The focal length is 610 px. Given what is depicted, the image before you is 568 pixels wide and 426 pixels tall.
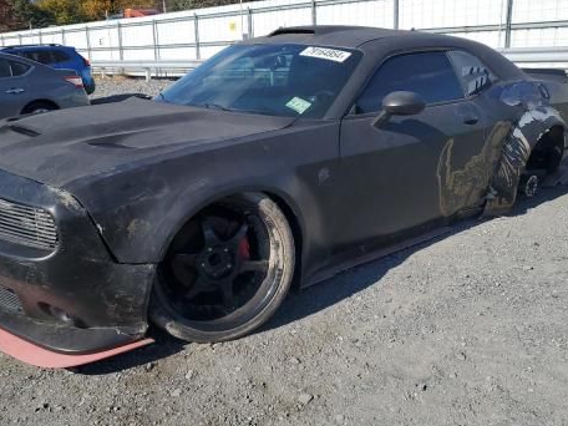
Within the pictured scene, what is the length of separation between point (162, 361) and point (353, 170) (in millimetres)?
1442

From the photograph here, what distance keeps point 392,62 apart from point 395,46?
15 cm

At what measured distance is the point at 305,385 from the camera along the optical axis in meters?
2.70

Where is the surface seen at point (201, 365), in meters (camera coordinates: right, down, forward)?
(-0.39, 0.71, 2.84)

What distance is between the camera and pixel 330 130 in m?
3.34

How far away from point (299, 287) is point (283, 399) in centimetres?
80

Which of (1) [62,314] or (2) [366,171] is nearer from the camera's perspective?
(1) [62,314]

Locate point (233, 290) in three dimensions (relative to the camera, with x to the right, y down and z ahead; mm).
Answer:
(-260, 399, 3127)

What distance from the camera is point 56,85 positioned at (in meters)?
8.99

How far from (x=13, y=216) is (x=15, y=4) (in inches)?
2639

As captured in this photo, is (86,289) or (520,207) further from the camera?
(520,207)

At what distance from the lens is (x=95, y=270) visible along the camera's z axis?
249 centimetres

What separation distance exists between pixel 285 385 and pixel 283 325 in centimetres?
53

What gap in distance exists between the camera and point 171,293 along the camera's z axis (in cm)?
289

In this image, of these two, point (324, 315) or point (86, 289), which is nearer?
point (86, 289)

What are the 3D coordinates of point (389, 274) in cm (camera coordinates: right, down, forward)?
(65, 38, 384)

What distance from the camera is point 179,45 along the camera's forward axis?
23.8 m

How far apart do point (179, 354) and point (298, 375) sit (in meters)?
0.59

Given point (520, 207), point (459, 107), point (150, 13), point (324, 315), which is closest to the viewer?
point (324, 315)

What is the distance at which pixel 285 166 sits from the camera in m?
3.08

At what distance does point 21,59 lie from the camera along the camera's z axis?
29.0 feet

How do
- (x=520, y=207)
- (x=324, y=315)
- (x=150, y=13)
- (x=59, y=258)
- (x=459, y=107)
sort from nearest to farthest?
1. (x=59, y=258)
2. (x=324, y=315)
3. (x=459, y=107)
4. (x=520, y=207)
5. (x=150, y=13)

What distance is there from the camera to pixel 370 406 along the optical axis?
257 cm
